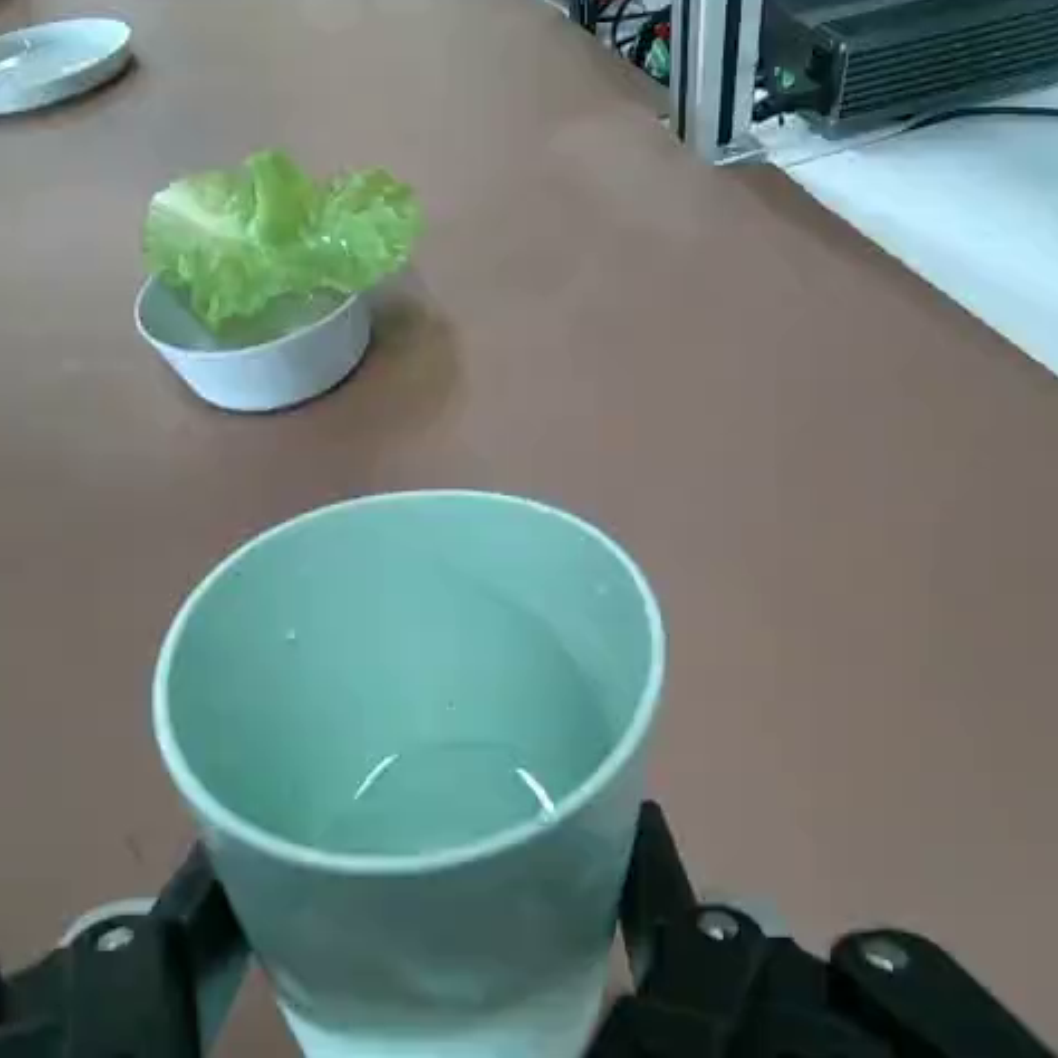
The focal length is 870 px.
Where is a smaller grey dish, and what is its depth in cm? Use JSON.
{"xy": [251, 358], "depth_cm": 39.3}
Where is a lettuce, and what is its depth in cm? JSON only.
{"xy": [280, 233], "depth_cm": 43.9}
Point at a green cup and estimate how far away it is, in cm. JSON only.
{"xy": [411, 755], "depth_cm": 16.3}
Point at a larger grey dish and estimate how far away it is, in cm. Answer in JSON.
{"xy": [32, 63], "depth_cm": 81.5}
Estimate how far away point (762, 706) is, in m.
0.293
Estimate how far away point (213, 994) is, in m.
0.122
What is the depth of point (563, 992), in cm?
12.0
